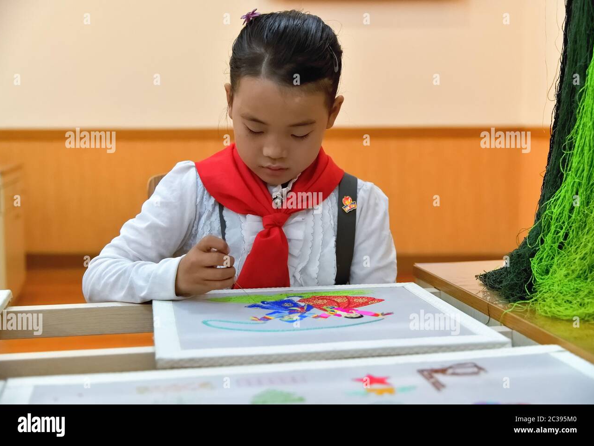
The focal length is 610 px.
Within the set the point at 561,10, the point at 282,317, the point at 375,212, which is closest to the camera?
the point at 282,317

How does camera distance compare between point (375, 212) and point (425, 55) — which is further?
point (425, 55)

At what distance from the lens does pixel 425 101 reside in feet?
11.9

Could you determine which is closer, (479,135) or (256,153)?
(256,153)

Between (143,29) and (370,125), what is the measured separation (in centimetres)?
144

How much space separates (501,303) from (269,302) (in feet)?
1.16

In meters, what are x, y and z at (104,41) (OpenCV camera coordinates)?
(-1.11, -1.04, 3.48)

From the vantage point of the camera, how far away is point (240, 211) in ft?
3.87

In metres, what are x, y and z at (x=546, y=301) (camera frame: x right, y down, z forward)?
(0.36, 0.11, 0.87)

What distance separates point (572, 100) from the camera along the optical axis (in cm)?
90

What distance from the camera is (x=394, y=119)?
366 cm

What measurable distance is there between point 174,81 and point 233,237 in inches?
101

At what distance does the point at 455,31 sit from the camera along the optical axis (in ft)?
11.8

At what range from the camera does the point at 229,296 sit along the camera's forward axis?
0.97 metres

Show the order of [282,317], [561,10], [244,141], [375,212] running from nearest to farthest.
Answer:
[282,317], [244,141], [375,212], [561,10]

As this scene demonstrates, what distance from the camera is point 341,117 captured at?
11.8ft

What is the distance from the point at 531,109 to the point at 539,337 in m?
3.21

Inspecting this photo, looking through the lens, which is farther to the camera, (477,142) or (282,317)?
(477,142)

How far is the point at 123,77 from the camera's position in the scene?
11.5 ft

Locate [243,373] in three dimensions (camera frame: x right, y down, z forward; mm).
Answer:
(-56, 157, 631)

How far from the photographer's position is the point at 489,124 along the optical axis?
369 cm

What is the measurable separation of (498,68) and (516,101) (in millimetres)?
232

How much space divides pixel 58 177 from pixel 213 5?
136 cm
